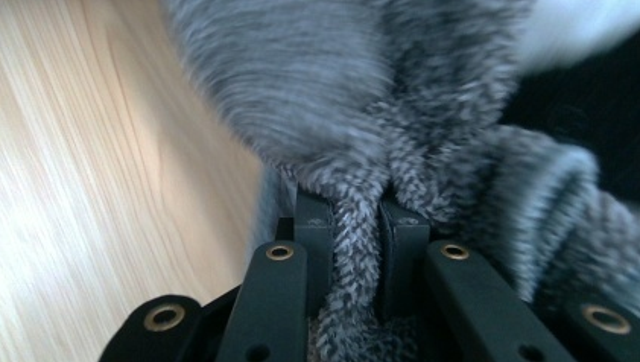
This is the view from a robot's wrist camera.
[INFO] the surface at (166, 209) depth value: 14cm
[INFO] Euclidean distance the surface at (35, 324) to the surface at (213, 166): 9cm
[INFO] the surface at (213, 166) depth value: 15cm
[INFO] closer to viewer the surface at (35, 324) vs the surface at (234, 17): the surface at (234, 17)
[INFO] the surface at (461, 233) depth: 8cm
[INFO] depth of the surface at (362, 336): 8cm
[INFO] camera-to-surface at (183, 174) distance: 14cm
